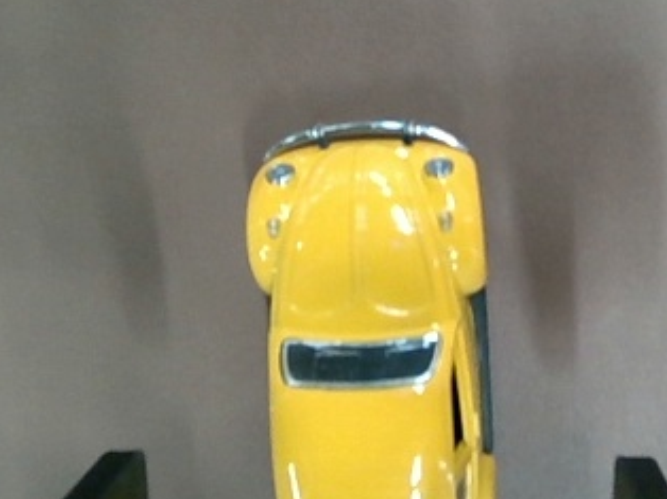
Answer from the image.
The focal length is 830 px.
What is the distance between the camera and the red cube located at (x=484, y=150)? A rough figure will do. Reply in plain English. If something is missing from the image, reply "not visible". not visible
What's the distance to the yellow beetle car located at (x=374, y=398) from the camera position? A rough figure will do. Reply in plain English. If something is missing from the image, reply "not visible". Looking through the camera, the yellow beetle car located at (x=374, y=398) is about 6 in away.
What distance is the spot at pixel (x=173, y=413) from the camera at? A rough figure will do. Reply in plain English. The camera's distance to the spot at pixel (x=173, y=413) comes out to 8 in.
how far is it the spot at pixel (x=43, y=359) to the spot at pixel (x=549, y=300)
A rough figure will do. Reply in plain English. The real-world distance between the spot at pixel (x=43, y=359) and the spot at pixel (x=549, y=300) is approximately 5 in.
